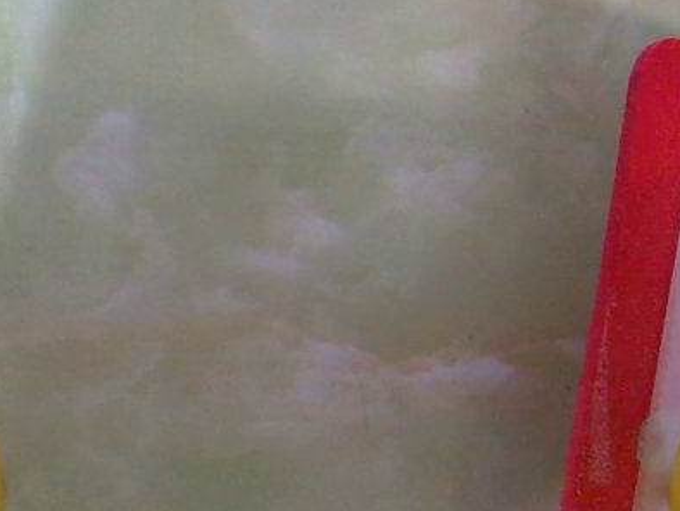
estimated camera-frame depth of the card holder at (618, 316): 11 centimetres
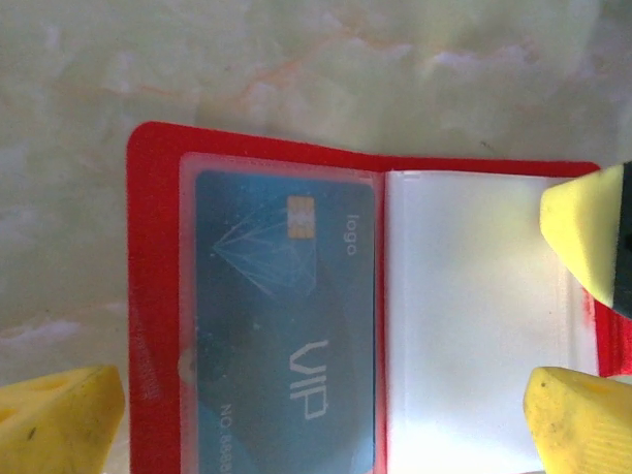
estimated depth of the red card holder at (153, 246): 9 centimetres
